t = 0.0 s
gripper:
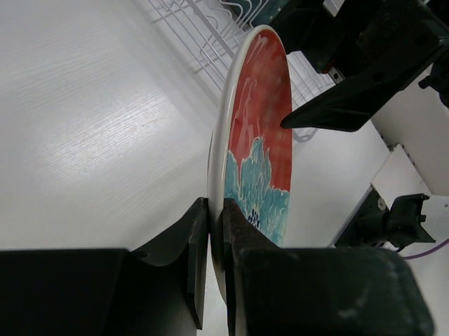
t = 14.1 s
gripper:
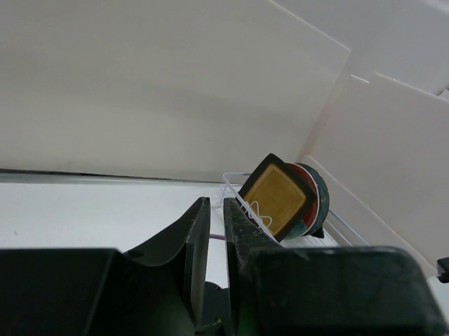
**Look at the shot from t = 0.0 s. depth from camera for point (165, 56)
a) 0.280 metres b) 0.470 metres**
b

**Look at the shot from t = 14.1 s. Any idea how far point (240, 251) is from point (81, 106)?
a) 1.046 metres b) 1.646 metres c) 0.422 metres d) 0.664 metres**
d

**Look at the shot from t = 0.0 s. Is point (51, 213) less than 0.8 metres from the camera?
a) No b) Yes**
b

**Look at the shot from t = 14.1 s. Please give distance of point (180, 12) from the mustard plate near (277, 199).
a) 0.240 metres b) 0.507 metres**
b

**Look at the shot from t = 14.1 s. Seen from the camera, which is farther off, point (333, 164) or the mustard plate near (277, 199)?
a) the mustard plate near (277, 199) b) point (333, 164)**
b

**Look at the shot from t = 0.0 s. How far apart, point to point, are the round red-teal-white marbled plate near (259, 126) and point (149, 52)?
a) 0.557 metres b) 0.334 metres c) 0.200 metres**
b

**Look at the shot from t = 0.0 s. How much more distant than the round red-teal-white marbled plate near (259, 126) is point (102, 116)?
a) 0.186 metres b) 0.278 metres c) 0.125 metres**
a

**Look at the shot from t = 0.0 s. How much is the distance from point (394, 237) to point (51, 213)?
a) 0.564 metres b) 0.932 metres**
a

